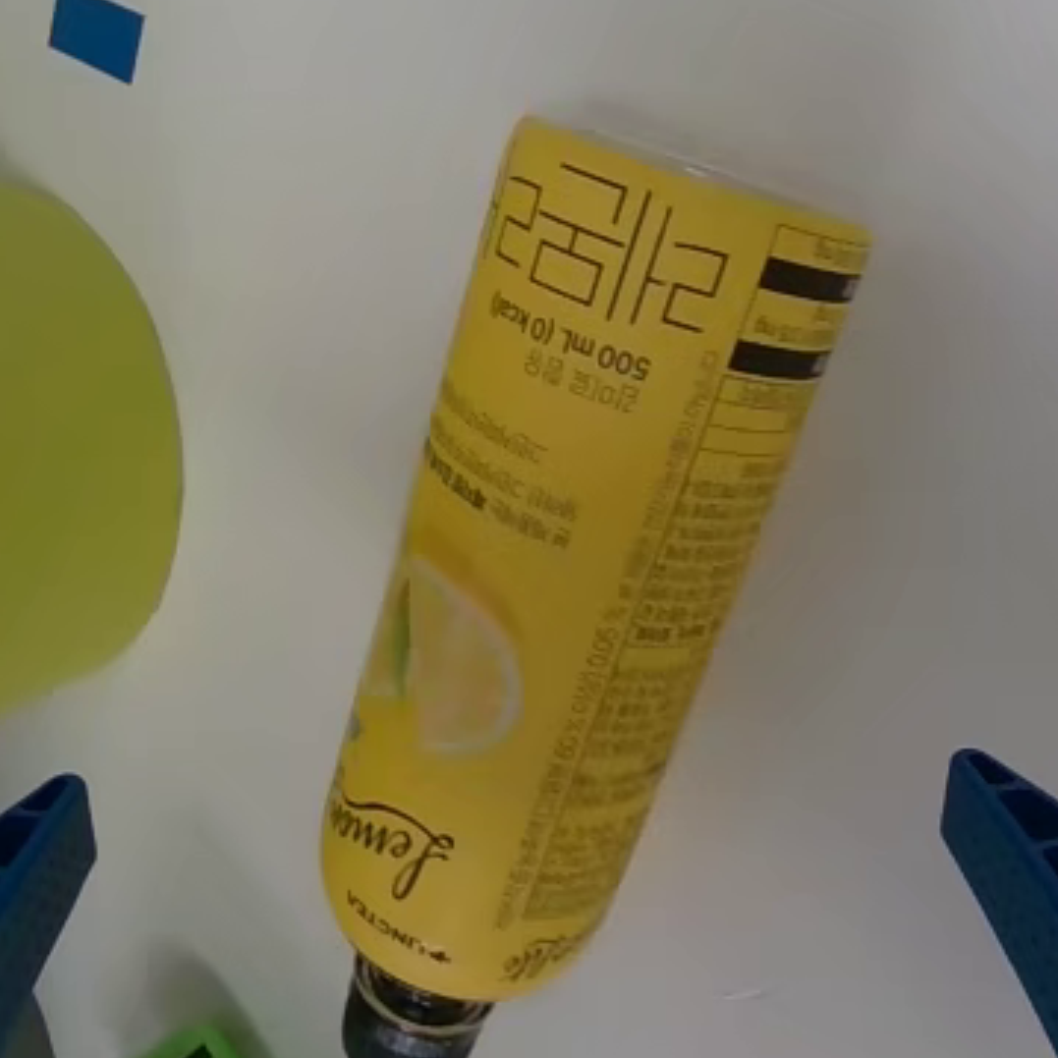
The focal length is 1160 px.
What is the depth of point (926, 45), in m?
0.21
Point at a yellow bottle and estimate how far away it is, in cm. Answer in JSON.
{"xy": [590, 579], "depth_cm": 18.9}
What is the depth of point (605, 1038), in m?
0.27
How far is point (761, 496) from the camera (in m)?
0.20
